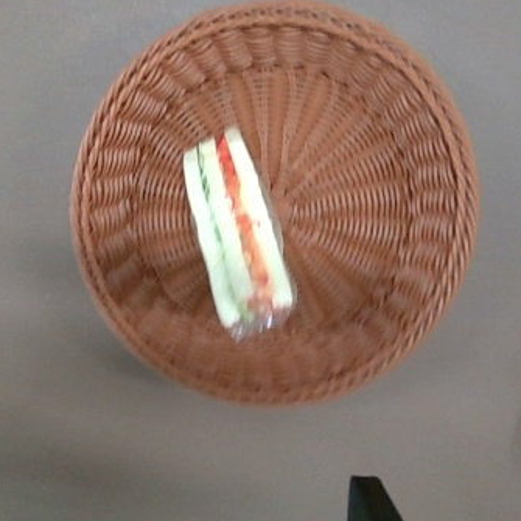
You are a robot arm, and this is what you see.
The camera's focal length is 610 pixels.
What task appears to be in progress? Possibly picking or placing food
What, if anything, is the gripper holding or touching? Nothing visible
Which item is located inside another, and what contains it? The sandwich is in the basket
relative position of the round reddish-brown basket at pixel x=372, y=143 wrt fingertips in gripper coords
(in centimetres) 13.1 cm right, 11.4 cm up, 32.2 cm forward
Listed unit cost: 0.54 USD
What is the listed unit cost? 0.54 USD
